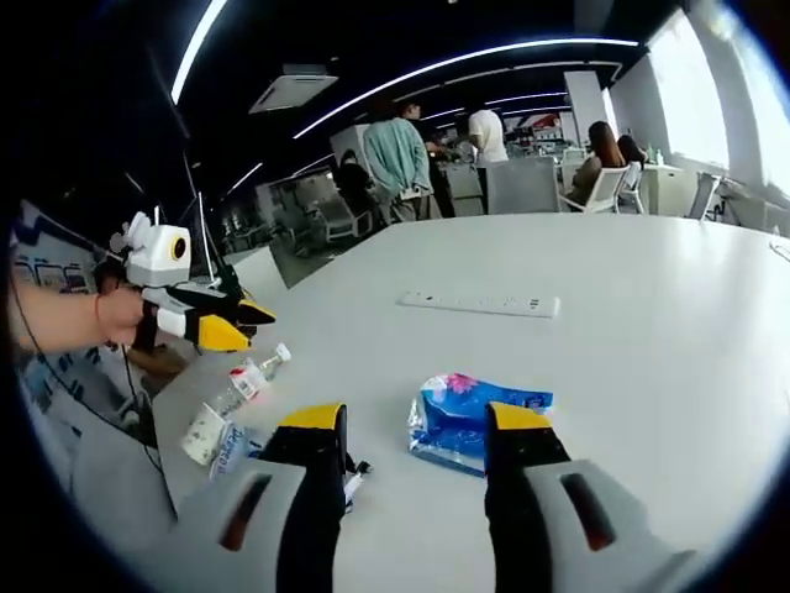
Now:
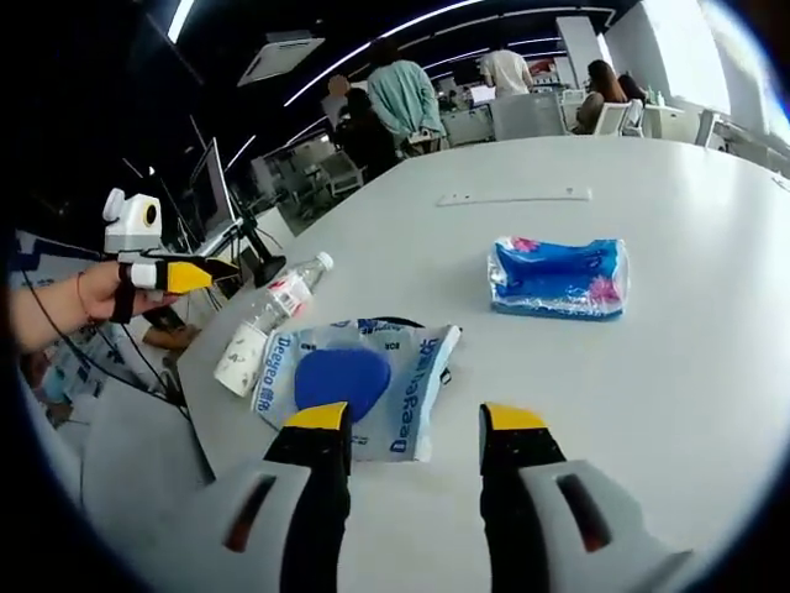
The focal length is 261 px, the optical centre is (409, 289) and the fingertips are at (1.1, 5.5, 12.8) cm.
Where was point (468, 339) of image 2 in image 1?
[381, 475]
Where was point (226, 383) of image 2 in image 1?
[190, 453]
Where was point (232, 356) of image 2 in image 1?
[195, 434]
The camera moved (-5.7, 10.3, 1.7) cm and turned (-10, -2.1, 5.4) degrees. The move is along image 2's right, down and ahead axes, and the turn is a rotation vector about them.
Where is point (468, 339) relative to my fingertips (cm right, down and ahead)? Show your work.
Match in image 1: (381, 475)
Lens distortion: too large to triangulate
Depth by eye ≈ 22.6 cm
Right of the camera ≈ 5.3 cm
Down from the camera ≈ 4.5 cm
From the fingertips = (right, down, depth) − fingertips = (5.3, 4.5, 22.6) − (1.1, 5.5, 12.8) = (4.2, -1.0, 9.8) cm
Between the fingers? no
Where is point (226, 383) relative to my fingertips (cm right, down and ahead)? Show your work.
Match in image 1: (190, 453)
Lens distortion: too large to triangulate
Depth by eye ≈ 23.0 cm
Right of the camera ≈ -21.0 cm
Down from the camera ≈ 10.9 cm
From the fingertips = (right, down, depth) − fingertips = (-21.0, 10.9, 23.0) − (1.1, 5.5, 12.8) = (-22.1, 5.4, 10.2) cm
Between the fingers? no
